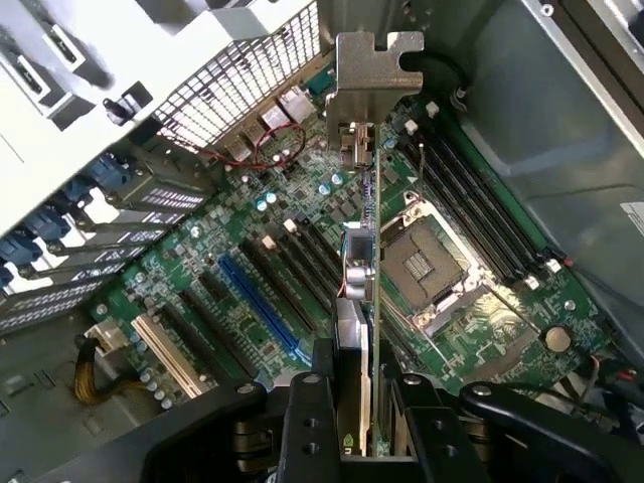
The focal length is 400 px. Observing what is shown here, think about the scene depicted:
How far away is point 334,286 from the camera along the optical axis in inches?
12.20

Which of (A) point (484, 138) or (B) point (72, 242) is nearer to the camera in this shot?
(B) point (72, 242)

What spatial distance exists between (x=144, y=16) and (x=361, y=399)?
0.346 m

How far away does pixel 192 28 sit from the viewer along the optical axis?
157mm

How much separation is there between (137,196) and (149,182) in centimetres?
1.2

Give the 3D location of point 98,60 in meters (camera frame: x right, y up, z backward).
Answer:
(-0.186, 0.154, -0.326)

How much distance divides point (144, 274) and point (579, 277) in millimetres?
338

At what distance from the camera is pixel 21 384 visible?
237 mm

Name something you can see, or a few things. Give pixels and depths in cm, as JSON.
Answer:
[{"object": "open socket", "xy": [428, 261], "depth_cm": 30.6}, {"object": "gpu", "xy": [361, 301], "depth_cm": 15.8}, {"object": "green board", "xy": [201, 273], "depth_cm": 31.5}, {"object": "case", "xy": [242, 71], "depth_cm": 21.7}]

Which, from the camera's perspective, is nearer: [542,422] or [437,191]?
[542,422]

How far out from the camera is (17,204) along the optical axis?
0.527ft

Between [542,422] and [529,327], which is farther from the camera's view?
[529,327]

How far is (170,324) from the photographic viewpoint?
31.3 centimetres

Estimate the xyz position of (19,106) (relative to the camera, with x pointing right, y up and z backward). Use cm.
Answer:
(-25.6, 11.9, -33.2)

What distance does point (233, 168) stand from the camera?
1.016 feet

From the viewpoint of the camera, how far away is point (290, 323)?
0.313m

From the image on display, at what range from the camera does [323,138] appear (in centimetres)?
30.6

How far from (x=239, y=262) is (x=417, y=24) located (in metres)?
0.208
